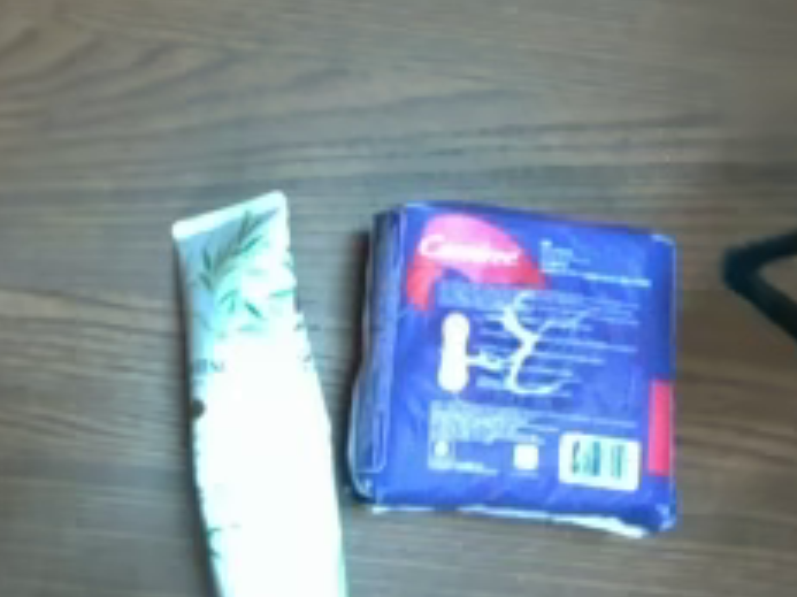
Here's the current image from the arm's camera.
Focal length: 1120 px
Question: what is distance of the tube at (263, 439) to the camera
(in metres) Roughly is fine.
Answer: 0.44 metres.

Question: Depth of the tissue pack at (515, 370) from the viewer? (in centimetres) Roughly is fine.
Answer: 45 centimetres.

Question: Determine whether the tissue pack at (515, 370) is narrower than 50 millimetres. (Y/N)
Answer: N.

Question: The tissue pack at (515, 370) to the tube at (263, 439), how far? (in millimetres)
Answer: 105 millimetres.

